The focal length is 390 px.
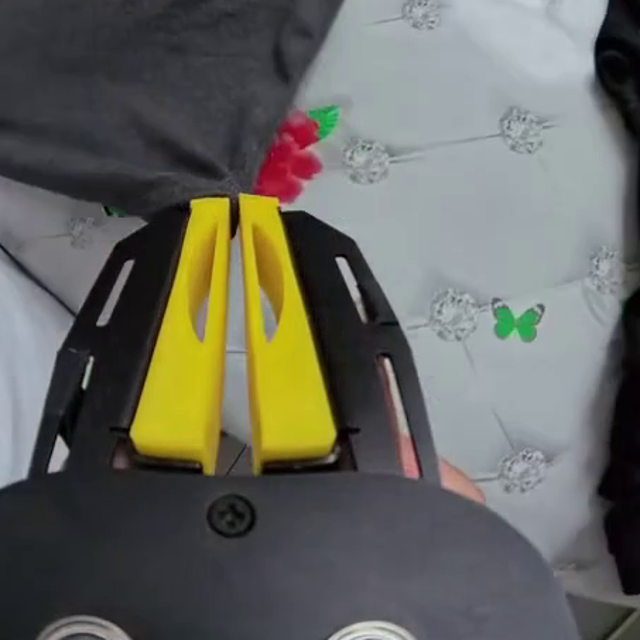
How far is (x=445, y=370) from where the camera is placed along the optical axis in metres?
0.31

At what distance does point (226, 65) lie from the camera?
30.1 centimetres

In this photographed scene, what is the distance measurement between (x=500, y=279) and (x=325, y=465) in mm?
281

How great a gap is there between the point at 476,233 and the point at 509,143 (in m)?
0.08

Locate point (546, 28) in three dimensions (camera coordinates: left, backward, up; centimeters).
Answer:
(-23.7, -28.7, 24.8)

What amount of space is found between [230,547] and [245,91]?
344 mm

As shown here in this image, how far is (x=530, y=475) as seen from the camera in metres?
0.31

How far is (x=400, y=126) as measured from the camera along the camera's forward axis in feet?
1.00

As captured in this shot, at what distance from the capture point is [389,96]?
11.98 inches

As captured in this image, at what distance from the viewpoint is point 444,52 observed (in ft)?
0.97

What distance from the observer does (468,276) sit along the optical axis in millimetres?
308

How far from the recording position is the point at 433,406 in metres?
0.31

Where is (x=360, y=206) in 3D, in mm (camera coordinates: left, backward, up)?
(-35, -313, 88)

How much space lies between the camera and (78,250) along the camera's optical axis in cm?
34.0

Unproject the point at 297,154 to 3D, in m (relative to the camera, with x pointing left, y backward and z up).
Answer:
(0.016, -0.315, 0.138)

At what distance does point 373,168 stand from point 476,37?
0.17 m

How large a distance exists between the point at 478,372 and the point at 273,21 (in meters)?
0.35
